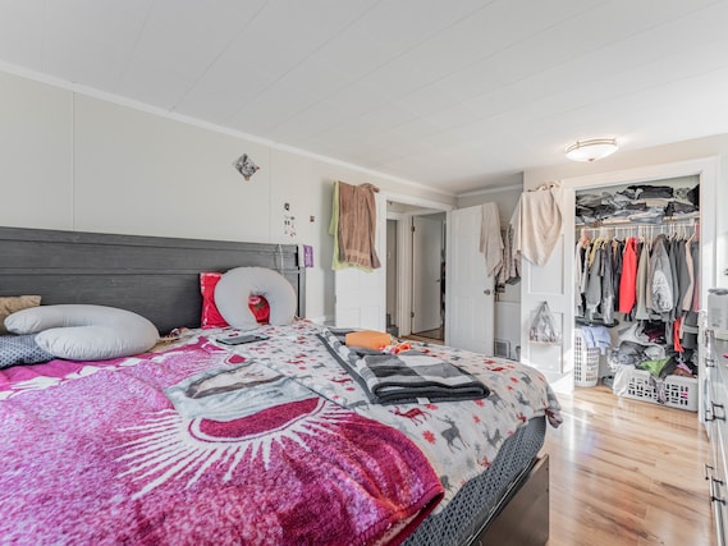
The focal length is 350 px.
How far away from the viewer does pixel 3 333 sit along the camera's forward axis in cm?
168

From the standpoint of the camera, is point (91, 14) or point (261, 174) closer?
point (91, 14)

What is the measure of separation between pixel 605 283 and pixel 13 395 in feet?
13.2

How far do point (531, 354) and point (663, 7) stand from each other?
3.04m

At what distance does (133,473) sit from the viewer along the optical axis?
2.27 feet

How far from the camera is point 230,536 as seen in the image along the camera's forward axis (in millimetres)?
534

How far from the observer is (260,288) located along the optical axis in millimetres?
2462

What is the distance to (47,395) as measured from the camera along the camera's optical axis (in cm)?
114

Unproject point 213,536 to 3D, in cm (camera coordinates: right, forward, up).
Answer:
(-22, 53, -39)

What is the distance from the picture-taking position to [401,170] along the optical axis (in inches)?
150

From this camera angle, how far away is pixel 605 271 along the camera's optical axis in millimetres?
3281

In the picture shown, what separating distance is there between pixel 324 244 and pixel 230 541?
117 inches

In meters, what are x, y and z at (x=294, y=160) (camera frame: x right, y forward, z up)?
(-0.61, 3.19, 1.01)

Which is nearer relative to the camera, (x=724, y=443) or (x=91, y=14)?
(x=724, y=443)

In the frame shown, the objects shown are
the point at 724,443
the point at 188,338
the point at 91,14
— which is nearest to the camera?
the point at 724,443

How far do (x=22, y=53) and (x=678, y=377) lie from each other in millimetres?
4940

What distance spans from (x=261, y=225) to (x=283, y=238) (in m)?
0.22

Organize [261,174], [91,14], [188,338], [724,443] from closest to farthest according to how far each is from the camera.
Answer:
[724,443], [91,14], [188,338], [261,174]

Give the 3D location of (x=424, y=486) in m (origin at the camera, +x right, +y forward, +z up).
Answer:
(0.13, 0.75, -0.45)

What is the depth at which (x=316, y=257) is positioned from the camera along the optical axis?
3363 millimetres

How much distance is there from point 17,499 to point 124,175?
2199mm

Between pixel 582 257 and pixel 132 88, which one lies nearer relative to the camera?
pixel 132 88

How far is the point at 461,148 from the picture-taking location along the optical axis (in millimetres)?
3096
